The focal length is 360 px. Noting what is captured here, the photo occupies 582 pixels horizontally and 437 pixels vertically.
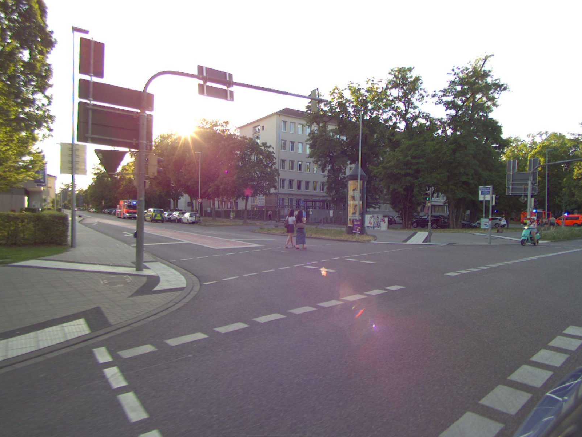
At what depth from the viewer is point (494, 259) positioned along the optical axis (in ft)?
42.5

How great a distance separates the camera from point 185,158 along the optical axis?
52818mm

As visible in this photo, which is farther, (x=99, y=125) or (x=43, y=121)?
(x=43, y=121)

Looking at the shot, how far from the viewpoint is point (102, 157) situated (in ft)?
29.8

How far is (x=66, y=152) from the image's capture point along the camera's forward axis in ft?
46.4

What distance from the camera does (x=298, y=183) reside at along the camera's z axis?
63.8 metres

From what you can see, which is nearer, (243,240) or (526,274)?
(526,274)

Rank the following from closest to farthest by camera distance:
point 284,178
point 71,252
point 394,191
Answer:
point 71,252
point 394,191
point 284,178

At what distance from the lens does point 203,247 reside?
15.9 metres

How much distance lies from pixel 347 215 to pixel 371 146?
27877mm

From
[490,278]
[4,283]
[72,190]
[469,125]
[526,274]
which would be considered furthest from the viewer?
[469,125]

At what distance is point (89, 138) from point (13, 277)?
141 inches

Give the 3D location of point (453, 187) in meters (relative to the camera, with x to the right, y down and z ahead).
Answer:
(16.53, -3.07, 37.95)

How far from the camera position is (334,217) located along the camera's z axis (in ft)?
183

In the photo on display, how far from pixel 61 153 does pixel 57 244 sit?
11.6 ft

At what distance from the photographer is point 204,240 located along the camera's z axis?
19132 mm

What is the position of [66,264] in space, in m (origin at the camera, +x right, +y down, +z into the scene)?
(-6.09, 1.19, 9.46)

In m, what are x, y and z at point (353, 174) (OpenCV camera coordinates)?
(4.67, -3.19, 27.70)

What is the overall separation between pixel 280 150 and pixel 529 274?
5367cm

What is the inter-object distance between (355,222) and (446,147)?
1716 centimetres

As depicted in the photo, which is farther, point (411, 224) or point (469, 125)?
point (411, 224)

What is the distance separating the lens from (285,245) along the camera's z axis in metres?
16.4

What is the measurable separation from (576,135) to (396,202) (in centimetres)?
6002
